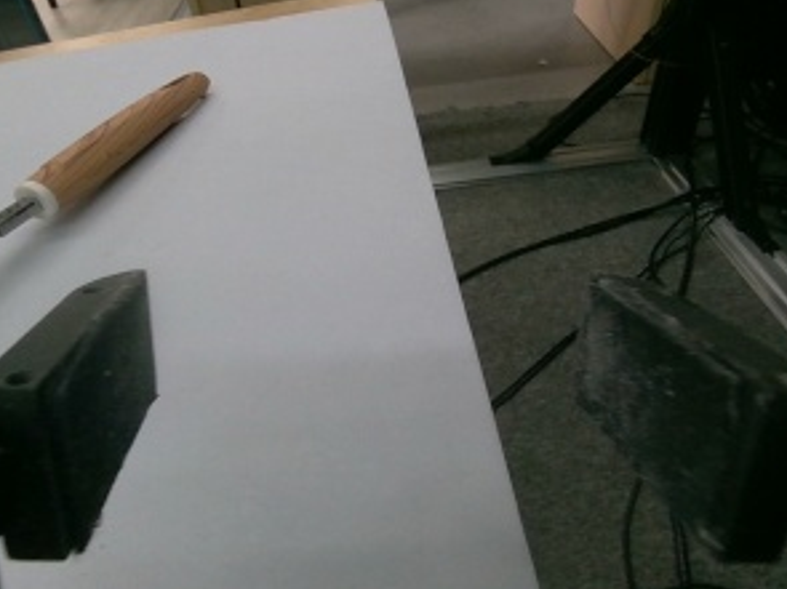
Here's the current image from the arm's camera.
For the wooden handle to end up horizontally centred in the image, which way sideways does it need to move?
right
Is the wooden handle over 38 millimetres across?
No
